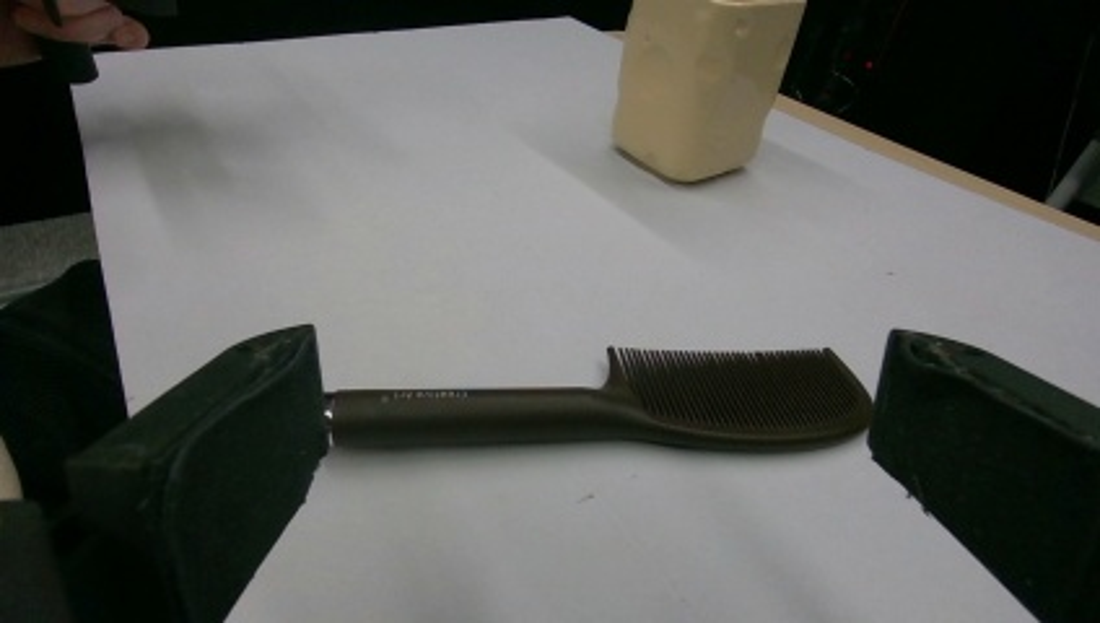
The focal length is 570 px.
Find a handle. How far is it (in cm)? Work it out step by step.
Pixel: (382, 419)
Opposite edges: (486, 390), (486, 442)
Apparent size = 442 − 390 = 52 px
True size ≈ 1.8 cm
Depth = focal length × true size / apparent size = 570 × 1.8 / 52 = 19.7 cm
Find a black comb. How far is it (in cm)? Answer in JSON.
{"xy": [719, 401], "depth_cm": 21.9}
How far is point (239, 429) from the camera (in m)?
0.065
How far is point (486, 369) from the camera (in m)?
0.232
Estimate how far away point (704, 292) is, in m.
0.283
